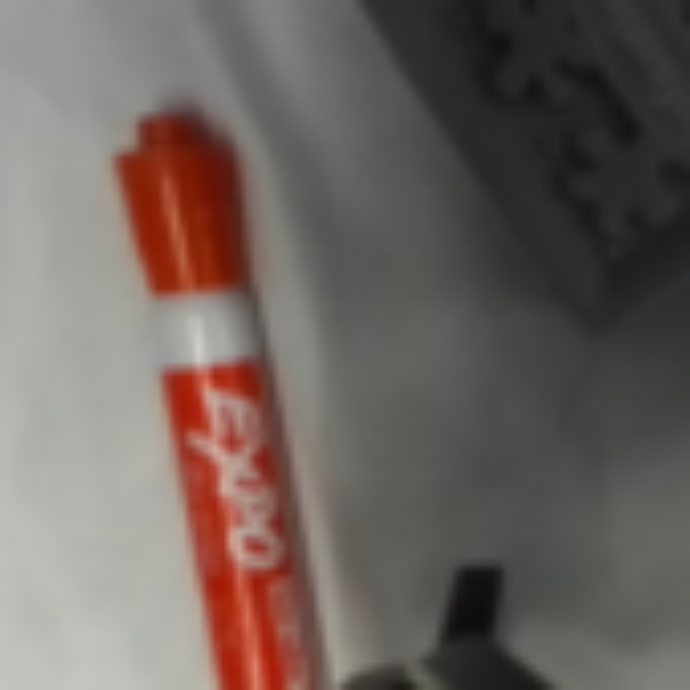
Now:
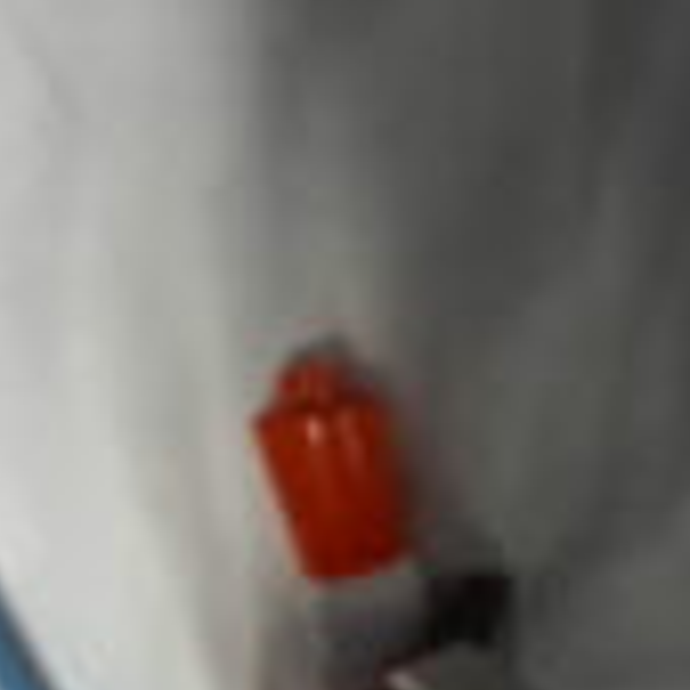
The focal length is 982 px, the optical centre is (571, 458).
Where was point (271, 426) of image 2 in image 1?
moved
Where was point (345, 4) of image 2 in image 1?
out of view
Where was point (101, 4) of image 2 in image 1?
out of view
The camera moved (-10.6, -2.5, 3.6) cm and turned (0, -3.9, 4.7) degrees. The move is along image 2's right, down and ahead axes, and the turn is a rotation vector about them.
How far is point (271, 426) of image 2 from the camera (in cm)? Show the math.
Same point in image 1: it moved, so can't triangulate
Estimated depth: about 13.5 cm
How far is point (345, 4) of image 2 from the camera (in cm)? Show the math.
Same point in image 1: out of view, so can't triangulate
Estimated depth: about 13.0 cm
